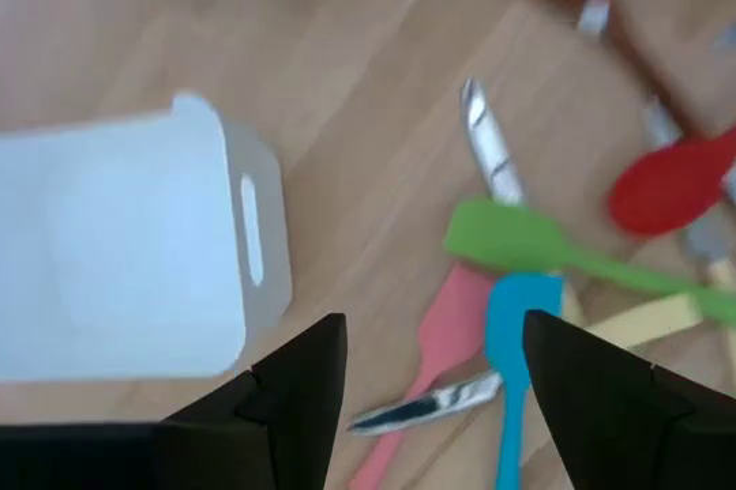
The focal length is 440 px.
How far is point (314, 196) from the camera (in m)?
0.282
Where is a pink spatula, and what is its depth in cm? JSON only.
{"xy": [439, 334], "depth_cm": 27.2}
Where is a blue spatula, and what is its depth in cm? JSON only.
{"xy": [510, 354], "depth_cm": 24.0}
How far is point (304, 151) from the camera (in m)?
0.280
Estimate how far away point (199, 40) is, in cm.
28.6
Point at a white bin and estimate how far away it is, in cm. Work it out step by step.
Position in the image: (101, 259)
Endpoints: (115, 120), (122, 379)
Span in the image = sqrt((122 - 115)^2 + (379 - 120)^2) = 259 px
True span: about 13.5 cm
Depth = focal length * true span / span in the image = 440 * 13.5 / 259 = 22.9 cm
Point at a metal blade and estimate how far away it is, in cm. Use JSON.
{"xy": [421, 402], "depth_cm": 27.3}
